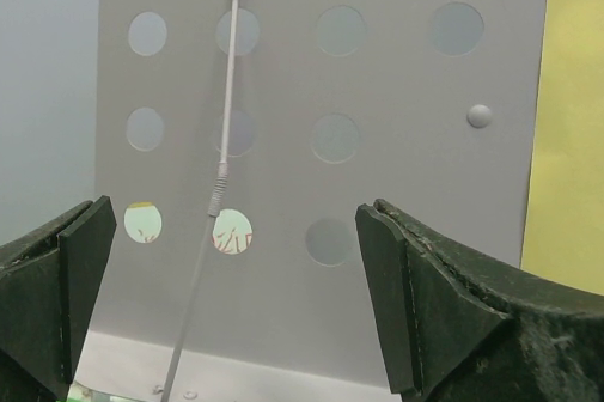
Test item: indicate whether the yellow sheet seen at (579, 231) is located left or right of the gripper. right
